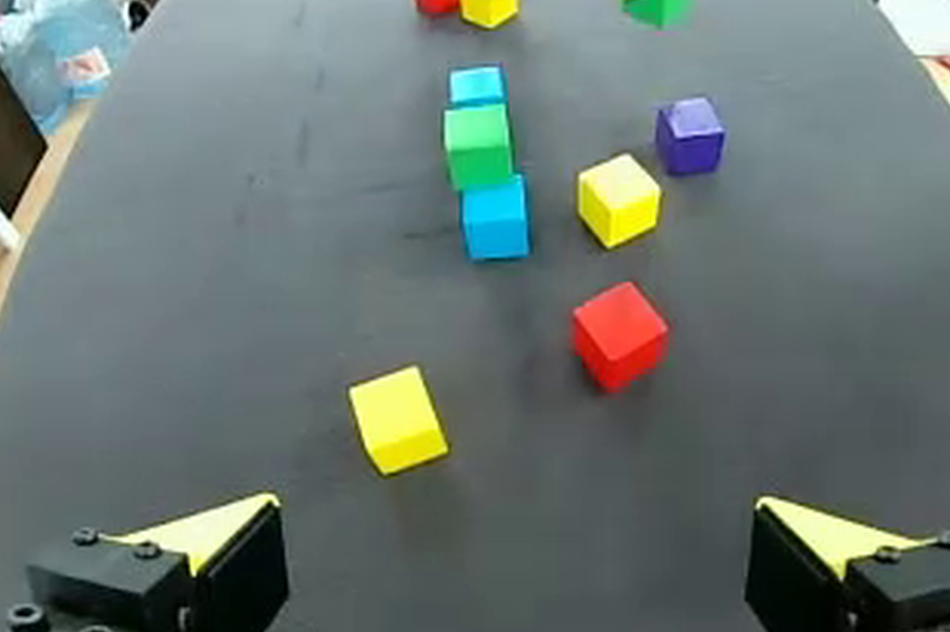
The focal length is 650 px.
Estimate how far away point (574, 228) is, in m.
0.342
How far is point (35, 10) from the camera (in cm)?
154.8
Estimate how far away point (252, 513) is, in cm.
9.8
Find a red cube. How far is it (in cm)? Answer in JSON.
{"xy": [620, 329], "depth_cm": 26.9}
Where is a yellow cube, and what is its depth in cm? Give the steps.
Position in the image: (399, 418)
Opposite edges: (382, 378), (412, 468)
Apparent span = sqrt((412 - 382)^2 + (468 - 378)^2) = 95 px
Actual span ≈ 4.0 cm
Depth = focal length * actual span / apparent span = 650 * 4.0 / 95 = 27.4 cm
